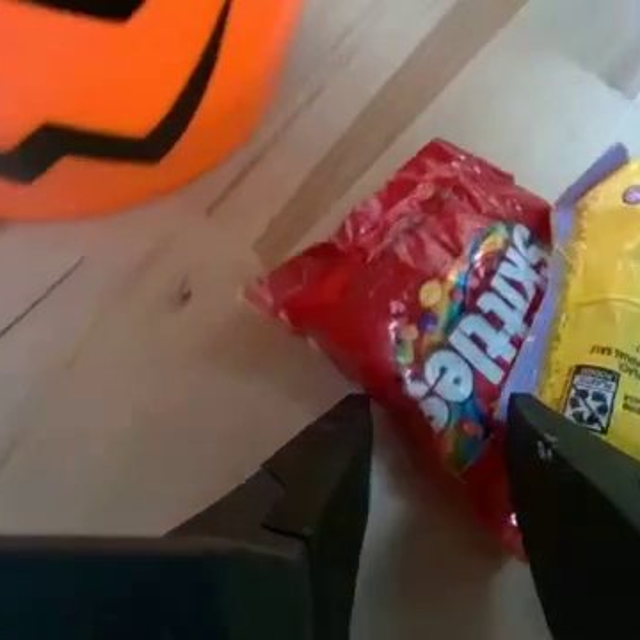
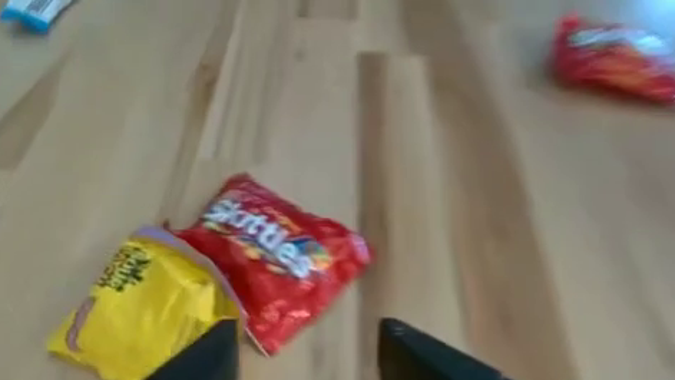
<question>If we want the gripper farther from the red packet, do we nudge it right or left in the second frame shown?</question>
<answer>left</answer>
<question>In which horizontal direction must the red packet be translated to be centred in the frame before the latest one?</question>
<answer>left</answer>
